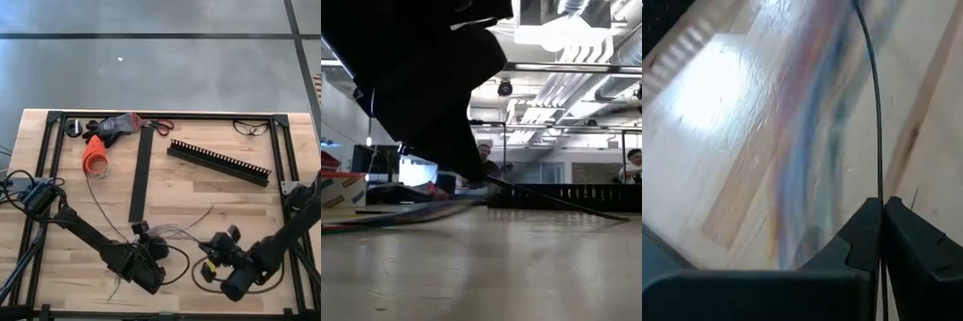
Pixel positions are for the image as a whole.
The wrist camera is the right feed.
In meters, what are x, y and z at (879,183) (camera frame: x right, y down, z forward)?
(0.041, 0.013, 0.151)

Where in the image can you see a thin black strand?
(877, 98)

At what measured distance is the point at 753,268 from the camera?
0.564 feet

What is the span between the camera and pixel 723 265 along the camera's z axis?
18.4cm

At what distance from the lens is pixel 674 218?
22.0 cm

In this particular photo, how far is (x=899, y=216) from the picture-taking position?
8.4 centimetres

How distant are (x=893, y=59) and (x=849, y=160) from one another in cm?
7.2

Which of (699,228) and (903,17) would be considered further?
(699,228)

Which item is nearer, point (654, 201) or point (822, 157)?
point (822, 157)

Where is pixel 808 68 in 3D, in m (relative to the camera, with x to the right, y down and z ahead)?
(0.005, -0.065, 0.209)

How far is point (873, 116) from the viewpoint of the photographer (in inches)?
6.64

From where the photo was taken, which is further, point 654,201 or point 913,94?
point 654,201

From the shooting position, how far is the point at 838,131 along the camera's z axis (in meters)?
0.177

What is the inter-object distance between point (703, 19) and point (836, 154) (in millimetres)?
226

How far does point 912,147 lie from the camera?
0.149 meters

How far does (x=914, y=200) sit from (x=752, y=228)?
9.9 cm

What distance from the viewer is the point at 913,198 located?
0.139 m
